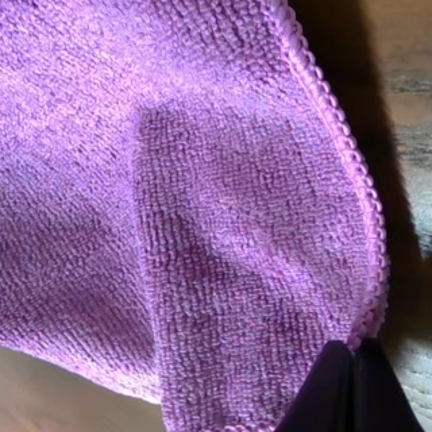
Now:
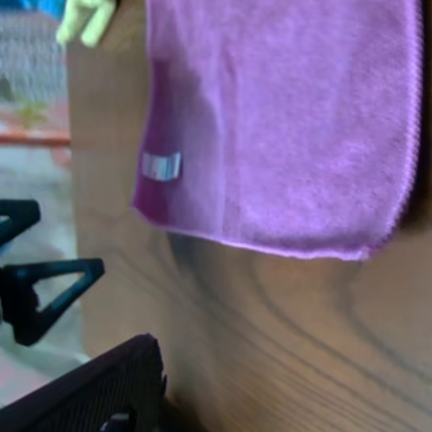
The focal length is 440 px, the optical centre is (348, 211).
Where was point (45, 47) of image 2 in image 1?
out of view
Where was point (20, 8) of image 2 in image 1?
out of view
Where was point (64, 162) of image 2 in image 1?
out of view
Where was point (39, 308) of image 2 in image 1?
out of view
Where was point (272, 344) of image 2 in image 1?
out of view
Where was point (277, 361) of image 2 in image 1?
out of view
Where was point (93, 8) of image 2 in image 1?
out of view
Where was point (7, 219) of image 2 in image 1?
out of view
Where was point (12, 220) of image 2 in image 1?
out of view
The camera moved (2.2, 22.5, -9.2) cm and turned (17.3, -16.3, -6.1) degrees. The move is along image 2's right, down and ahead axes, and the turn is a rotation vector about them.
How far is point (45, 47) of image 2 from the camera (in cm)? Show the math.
Match in image 1: out of view, so can't triangulate
Depth by eye ≈ 103.5 cm
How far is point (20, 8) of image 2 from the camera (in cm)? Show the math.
Match in image 1: out of view, so can't triangulate
Depth by eye ≈ 100.6 cm
